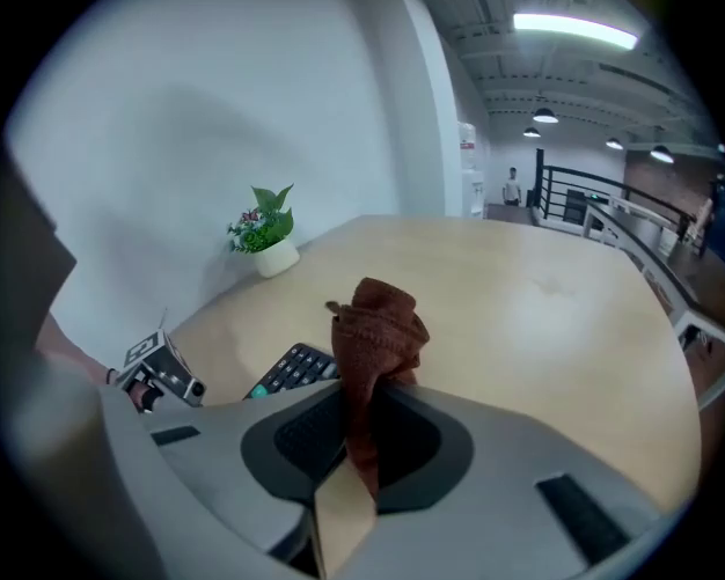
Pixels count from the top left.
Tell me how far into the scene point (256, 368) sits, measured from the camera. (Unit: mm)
The camera is 219 millimetres from point (256, 368).

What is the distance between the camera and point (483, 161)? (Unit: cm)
I'd estimate 313.5 centimetres.

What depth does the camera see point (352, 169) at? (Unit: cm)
Somewhere near 69.9 centimetres.

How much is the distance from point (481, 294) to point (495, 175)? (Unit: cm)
~537.9 centimetres

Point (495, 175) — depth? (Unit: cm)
Its depth is about 334.9 centimetres.

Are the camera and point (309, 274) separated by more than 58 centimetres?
nope

